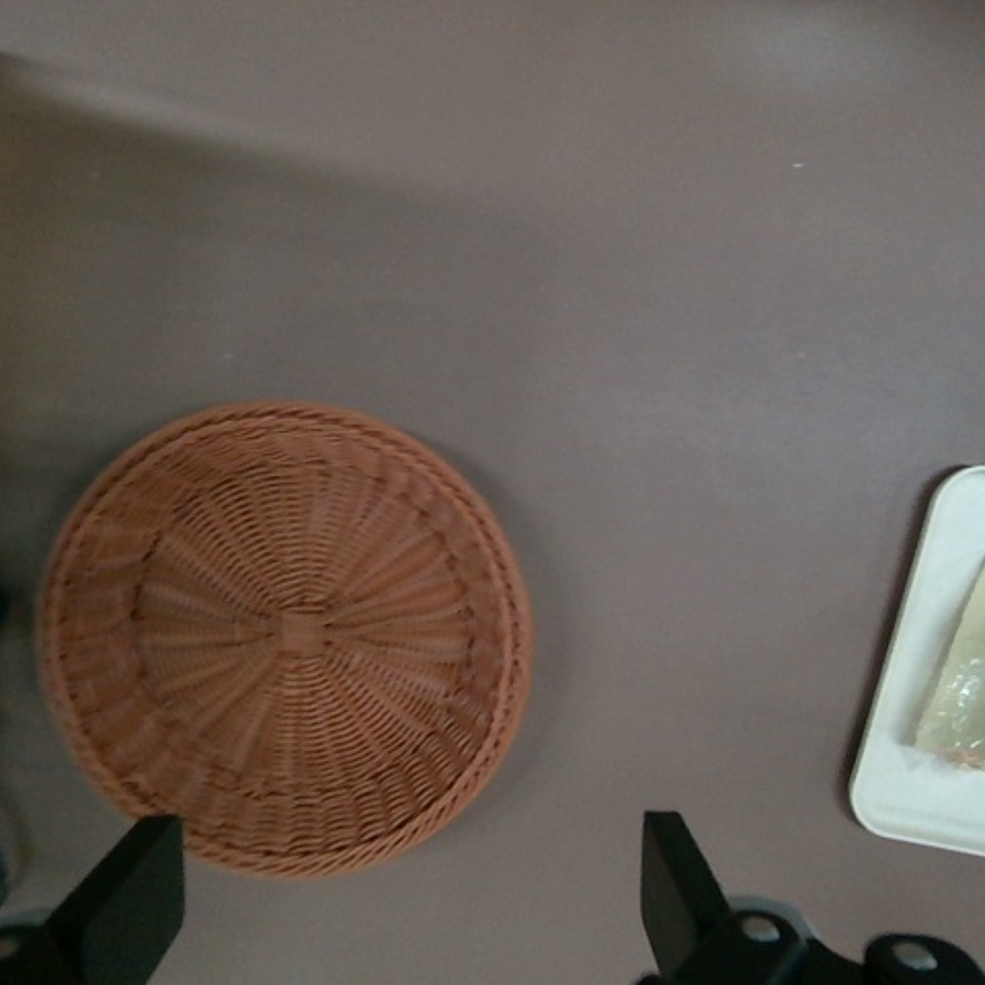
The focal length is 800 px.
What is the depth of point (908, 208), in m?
0.518
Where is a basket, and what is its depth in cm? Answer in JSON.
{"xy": [284, 626], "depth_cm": 51.2}
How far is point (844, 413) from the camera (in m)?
0.530
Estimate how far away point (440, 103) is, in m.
0.500
